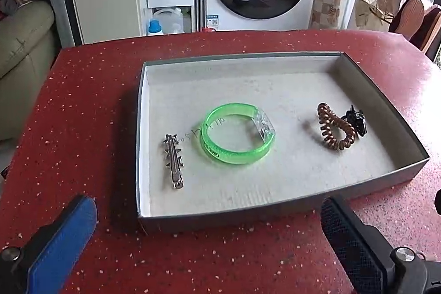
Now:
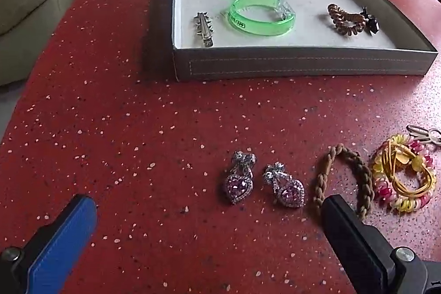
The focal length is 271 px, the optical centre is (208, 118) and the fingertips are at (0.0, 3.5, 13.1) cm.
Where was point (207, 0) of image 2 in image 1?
[177, 108]
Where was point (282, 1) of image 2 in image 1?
[260, 113]
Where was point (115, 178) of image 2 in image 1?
out of view
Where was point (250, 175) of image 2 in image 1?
out of view
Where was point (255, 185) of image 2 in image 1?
out of view
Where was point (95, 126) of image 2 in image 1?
[71, 281]
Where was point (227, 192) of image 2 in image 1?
out of view
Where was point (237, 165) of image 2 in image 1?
out of view
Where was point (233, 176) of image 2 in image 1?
out of view
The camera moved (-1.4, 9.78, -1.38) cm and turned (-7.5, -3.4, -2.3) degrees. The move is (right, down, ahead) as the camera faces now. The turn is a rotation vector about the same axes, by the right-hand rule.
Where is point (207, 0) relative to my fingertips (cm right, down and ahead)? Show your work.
Match in image 1: (177, 108)
Lens distortion: too large to triangulate
Depth by eye: about 32.6 cm
Right of the camera: about -0.1 cm
Down from the camera: about -15.1 cm
From the fingertips = (right, down, depth) - fingertips = (-0.1, -15.1, 32.6) - (0.0, 3.5, 13.1) = (-0.1, -18.6, 19.5) cm
Would closing now pinch that exact spot? no
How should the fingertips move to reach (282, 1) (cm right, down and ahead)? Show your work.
Match in image 1: (260, 113)
Lens distortion: too large to triangulate
Depth by eye: about 29.0 cm
Right of the camera: about 8.7 cm
Down from the camera: about -13.7 cm
From the fingertips = (right, down, depth) - fingertips = (8.7, -13.7, 29.0) - (0.0, 3.5, 13.1) = (8.7, -17.2, 15.9) cm
Would closing now pinch that exact spot? no
